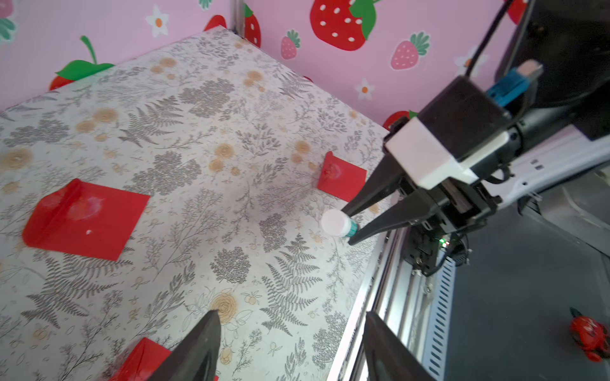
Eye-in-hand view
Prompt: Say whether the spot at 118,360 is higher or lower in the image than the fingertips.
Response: Lower

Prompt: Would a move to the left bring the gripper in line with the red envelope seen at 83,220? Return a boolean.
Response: True

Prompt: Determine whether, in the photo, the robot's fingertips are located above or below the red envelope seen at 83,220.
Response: Below

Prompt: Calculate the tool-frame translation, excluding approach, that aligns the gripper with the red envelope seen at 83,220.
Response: Left: 33 centimetres, down: 9 centimetres

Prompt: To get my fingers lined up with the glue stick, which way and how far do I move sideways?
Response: Right: 3 centimetres

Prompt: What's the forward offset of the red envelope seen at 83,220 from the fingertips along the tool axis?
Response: 21 centimetres

